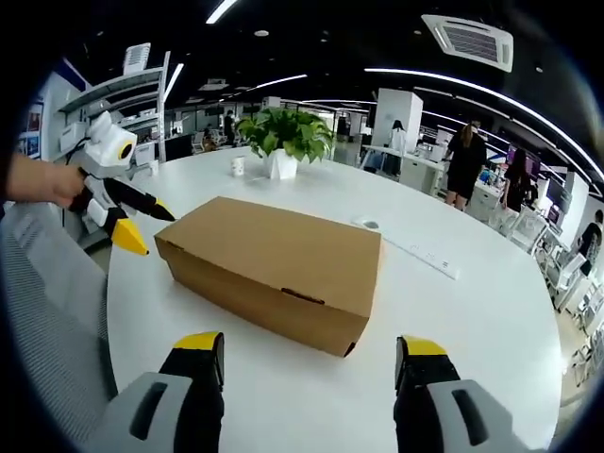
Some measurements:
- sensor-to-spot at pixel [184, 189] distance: 25.4 inches
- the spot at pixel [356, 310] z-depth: 6.3 inches
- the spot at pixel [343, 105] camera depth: 202.1 inches
